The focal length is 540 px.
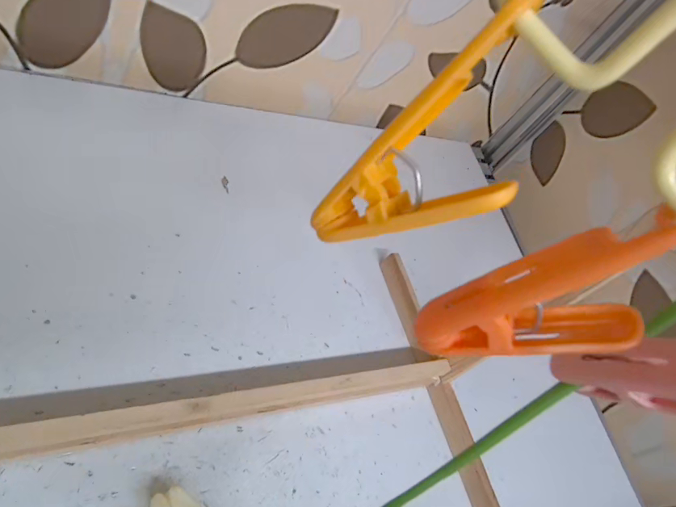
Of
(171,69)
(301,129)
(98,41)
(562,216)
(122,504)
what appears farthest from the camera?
(562,216)

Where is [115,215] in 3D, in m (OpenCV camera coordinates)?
(-0.202, -0.029, 0.480)

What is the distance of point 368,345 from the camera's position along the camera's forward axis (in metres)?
0.554

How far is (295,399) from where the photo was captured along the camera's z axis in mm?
441

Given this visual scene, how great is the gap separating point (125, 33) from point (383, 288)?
1.172 feet

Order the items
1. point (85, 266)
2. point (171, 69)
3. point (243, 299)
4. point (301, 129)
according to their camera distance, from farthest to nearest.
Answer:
point (301, 129)
point (171, 69)
point (243, 299)
point (85, 266)

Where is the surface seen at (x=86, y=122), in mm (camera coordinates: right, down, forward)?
(-242, -114, 517)

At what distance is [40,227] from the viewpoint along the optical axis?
1.433 ft

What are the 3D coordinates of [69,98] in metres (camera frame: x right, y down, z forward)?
(-0.260, -0.135, 0.522)

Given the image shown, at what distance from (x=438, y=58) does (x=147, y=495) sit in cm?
59.5

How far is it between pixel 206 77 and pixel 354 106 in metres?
0.206

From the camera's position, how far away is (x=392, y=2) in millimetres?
638

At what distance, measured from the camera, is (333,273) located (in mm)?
583

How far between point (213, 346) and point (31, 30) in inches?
12.71

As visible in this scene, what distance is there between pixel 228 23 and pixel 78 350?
35.2 centimetres

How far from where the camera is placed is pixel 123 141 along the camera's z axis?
1.736ft

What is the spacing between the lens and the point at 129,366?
0.412 metres

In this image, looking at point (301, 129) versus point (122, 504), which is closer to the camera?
point (122, 504)

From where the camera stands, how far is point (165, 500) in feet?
1.190

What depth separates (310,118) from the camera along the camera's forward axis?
72.8cm

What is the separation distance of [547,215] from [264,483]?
24.97 inches

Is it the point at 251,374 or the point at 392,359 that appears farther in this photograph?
the point at 392,359

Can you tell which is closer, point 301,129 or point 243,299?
point 243,299
